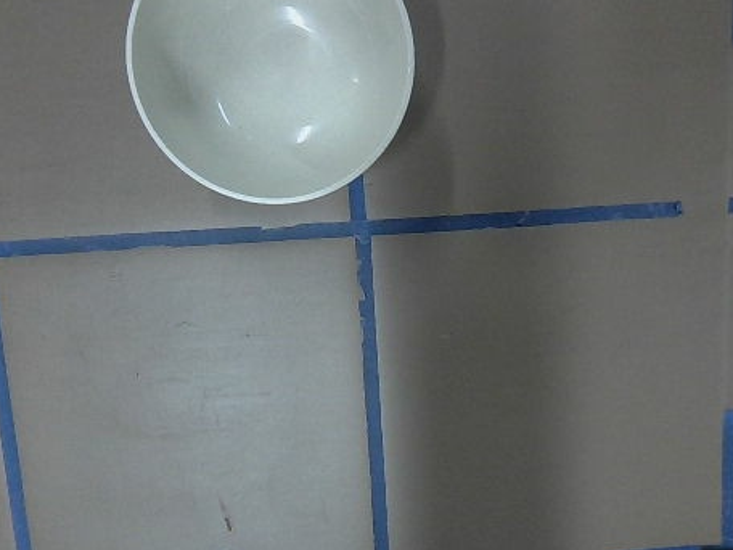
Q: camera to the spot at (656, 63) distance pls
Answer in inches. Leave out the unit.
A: 18.1
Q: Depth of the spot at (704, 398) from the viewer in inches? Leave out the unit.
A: 19.2
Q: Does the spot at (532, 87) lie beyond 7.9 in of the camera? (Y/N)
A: Y.
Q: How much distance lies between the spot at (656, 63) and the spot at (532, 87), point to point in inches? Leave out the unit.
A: 3.1
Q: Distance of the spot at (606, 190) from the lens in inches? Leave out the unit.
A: 18.5
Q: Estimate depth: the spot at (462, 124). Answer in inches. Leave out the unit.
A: 18.4
